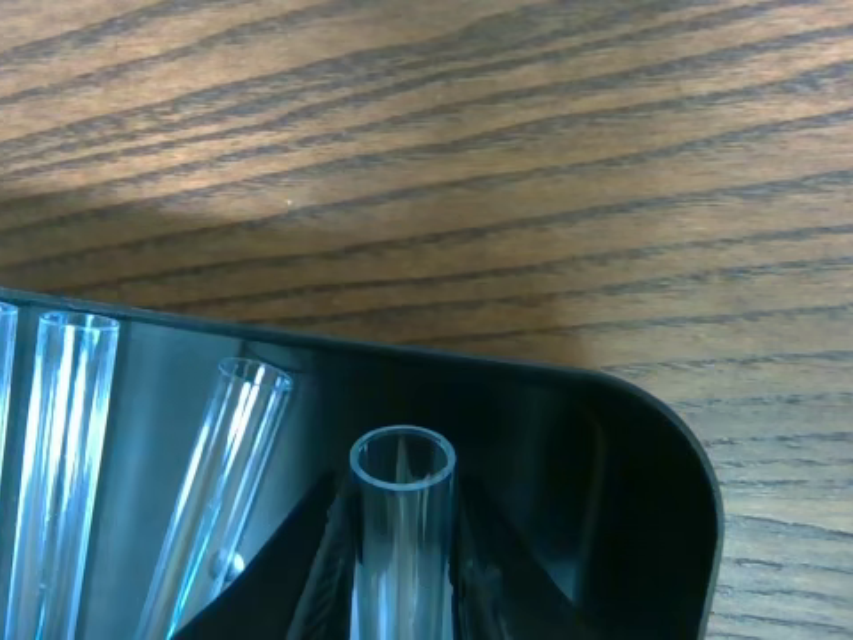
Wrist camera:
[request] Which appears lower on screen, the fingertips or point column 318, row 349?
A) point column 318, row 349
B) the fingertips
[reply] B
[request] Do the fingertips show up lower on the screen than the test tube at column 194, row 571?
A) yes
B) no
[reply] B
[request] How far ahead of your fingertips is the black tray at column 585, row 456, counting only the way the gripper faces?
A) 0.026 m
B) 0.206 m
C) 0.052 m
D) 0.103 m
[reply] A
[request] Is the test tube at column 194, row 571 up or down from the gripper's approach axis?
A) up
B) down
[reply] B
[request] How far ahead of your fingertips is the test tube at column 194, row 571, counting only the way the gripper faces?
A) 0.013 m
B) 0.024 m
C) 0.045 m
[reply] B
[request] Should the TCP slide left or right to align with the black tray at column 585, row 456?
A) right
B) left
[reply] A
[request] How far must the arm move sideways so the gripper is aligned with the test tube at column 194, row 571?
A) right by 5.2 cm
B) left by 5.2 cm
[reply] B
